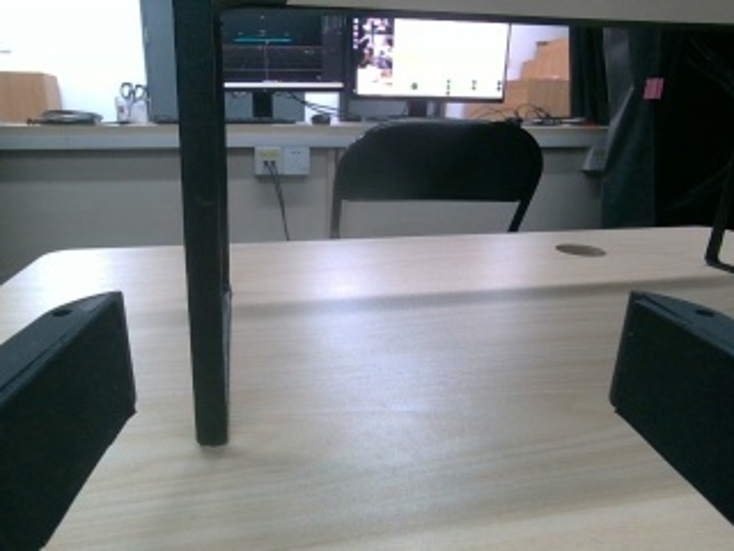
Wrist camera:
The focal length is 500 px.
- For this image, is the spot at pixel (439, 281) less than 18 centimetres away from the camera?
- no
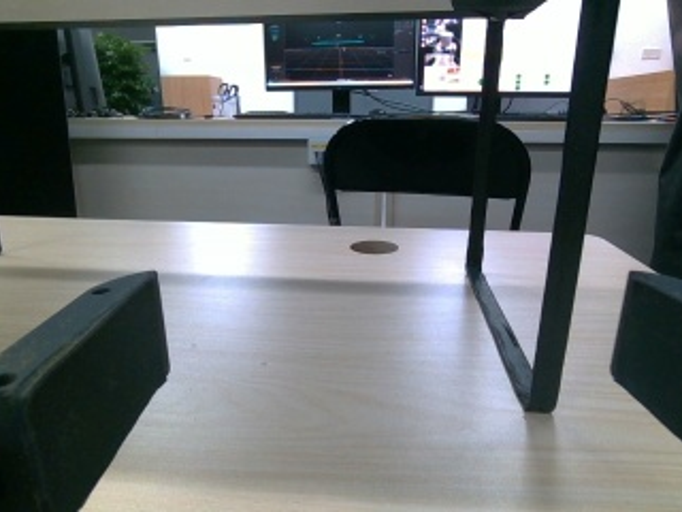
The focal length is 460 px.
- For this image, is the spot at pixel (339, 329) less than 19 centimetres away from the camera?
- no
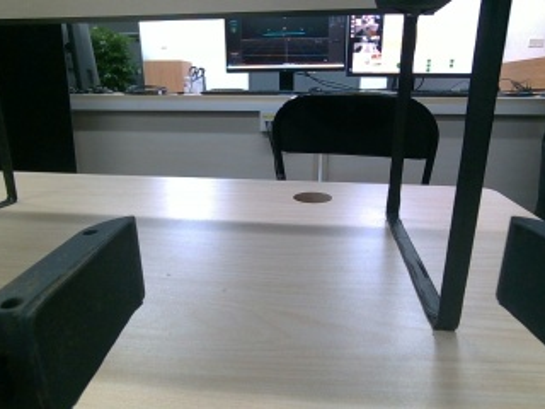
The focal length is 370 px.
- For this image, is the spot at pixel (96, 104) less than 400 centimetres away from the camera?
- yes
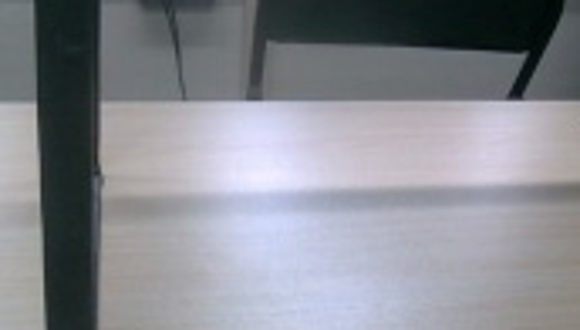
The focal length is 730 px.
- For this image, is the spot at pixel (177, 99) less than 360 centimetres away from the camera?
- yes
